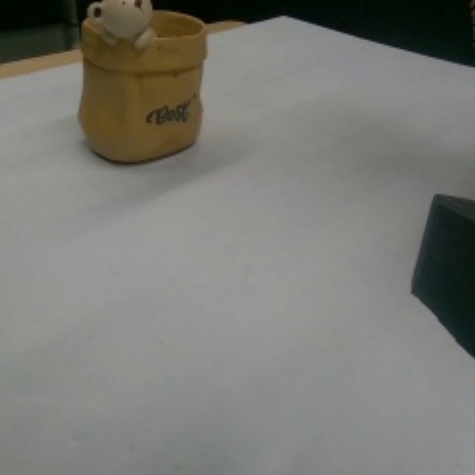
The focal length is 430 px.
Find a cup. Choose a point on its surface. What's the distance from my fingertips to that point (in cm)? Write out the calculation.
Where the fingertips would meet: pixel (199, 219), depth ~ 10.8 cm
Cup: pixel (141, 88), depth ~ 25.2 cm
Forward = object depth - fingertip depth = 25.2 - 10.8 = 14.4 cm
Right of the fingertips ~ -2.8 cm
Down from the fingertips ~ -8.4 cm
Total distance = sqrt(forward**2 + right**2 + down**2) = sqrt(14.4**2 + (-2.8)**2 + (-8.4)**2) = 16.9 cm
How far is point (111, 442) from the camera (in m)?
0.145
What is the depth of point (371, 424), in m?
0.154
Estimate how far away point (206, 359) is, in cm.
17.2
